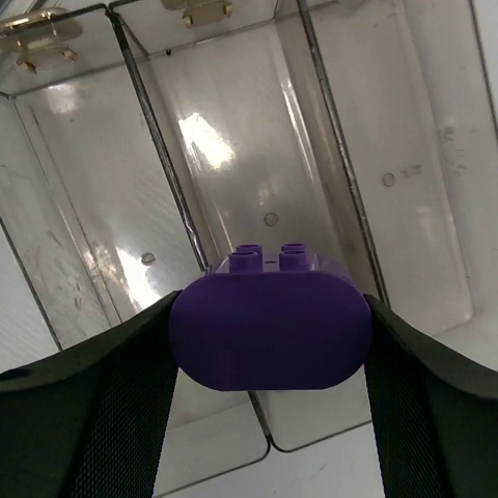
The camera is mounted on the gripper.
Q1. What's the depth of the purple eight-stud plastic brick in this frame? Answer in m. Tell me briefly.
A1. Roughly 0.116 meters from the viewpoint.

Q2. Can you estimate how wide the purple eight-stud plastic brick actually is? Answer in m. Tell me briefly.
A2. Around 0.058 meters, I'd say.

